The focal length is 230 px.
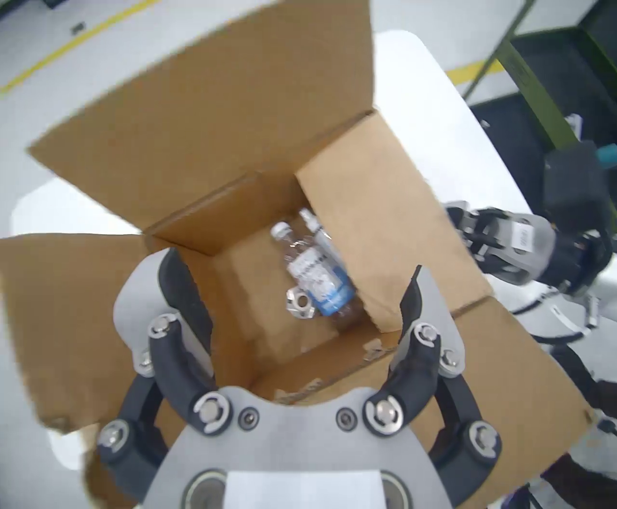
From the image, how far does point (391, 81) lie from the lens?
0.44 meters

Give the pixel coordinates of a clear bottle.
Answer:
(317, 274)

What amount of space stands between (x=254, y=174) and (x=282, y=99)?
0.288 feet

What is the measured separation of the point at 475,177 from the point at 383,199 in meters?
0.28

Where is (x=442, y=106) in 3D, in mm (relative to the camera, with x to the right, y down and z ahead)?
(271, -287, 422)

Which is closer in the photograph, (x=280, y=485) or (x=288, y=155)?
(x=280, y=485)

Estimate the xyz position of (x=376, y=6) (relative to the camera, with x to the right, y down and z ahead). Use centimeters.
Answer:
(44.3, -145.8, 122.9)

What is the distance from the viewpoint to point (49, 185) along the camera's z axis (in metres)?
0.47

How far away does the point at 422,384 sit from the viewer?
0.07 meters

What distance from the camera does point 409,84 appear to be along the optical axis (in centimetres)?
43.4

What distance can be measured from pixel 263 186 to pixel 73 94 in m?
1.92

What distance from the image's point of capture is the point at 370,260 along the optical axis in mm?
253

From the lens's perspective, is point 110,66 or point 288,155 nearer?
point 288,155

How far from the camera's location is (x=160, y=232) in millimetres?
272

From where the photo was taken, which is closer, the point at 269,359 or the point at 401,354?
the point at 401,354

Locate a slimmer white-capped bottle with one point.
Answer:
[313, 223]

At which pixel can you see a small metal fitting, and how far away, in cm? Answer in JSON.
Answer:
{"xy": [299, 305], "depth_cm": 37.3}

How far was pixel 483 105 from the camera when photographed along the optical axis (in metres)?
0.94

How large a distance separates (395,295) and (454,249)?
72 millimetres

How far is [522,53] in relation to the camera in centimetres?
61.7
